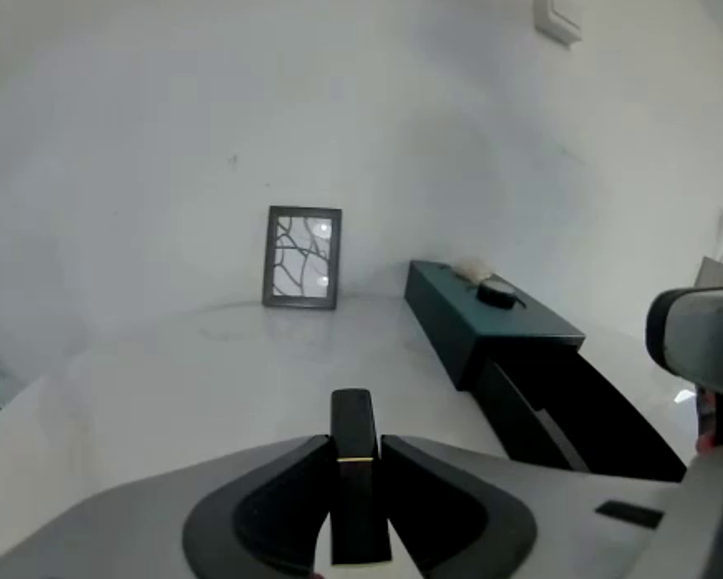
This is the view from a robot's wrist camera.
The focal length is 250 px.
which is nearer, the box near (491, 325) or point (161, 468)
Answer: point (161, 468)
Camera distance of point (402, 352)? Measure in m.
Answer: 0.294 m
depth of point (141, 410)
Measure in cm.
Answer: 16.3 cm
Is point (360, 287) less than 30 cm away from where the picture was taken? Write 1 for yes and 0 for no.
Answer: 0
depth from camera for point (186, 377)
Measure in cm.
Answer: 21.2 cm
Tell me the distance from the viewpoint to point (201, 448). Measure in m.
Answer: 0.146 m
